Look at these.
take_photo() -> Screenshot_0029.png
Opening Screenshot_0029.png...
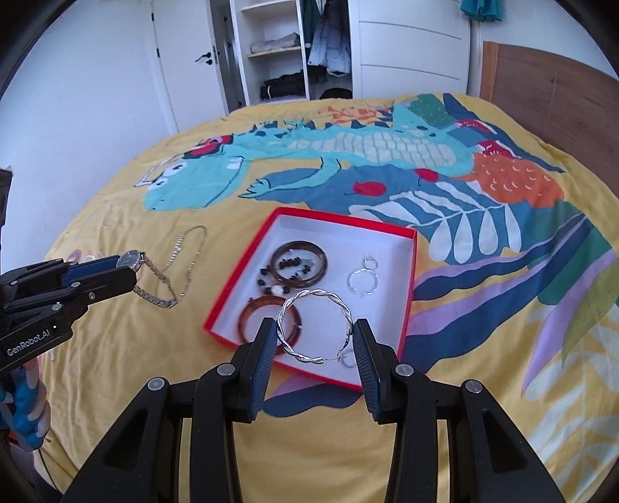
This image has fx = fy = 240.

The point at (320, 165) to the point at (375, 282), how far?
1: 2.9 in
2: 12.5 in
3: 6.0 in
2
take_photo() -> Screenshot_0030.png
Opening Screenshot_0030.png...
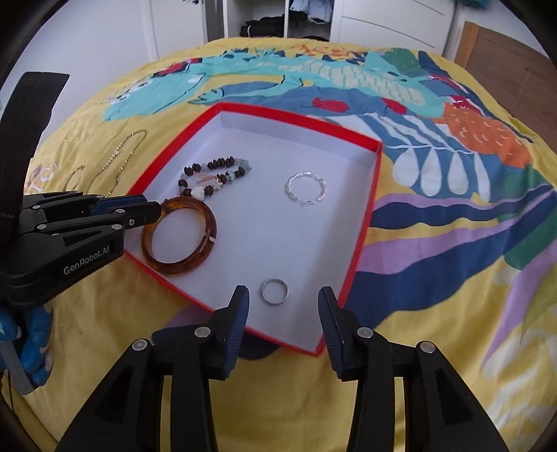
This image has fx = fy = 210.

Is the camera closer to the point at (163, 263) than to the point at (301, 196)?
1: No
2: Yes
2
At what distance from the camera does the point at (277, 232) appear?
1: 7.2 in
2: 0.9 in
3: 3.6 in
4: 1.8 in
1
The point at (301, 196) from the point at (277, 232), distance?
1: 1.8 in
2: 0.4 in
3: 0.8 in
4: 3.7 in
1
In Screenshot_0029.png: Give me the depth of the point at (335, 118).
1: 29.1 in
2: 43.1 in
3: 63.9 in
1
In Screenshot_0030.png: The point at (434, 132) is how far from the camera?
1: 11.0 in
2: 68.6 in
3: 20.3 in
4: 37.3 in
1
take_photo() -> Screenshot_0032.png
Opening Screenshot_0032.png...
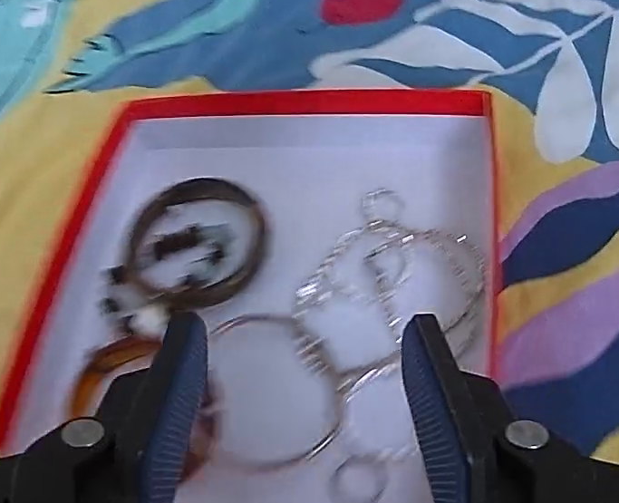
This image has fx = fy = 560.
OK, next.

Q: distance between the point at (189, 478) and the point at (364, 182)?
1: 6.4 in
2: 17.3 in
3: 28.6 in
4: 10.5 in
1
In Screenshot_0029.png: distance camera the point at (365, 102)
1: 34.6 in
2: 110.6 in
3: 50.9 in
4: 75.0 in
1
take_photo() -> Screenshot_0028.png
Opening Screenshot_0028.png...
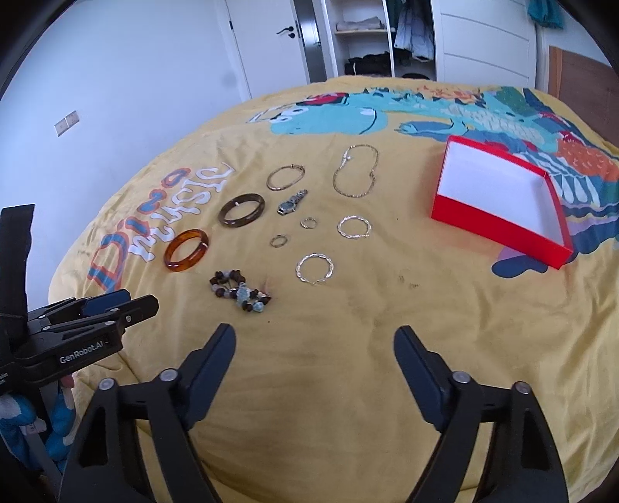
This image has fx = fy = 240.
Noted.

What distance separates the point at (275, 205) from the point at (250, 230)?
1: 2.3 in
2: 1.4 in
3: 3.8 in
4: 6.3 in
1
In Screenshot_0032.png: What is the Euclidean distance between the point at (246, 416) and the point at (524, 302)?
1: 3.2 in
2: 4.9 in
2
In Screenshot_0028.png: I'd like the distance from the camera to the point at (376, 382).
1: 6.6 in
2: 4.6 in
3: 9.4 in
1
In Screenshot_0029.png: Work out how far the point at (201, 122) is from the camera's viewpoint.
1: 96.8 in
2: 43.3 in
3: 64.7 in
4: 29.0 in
3
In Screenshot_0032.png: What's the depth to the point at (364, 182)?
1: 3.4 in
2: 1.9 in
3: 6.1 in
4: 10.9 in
4
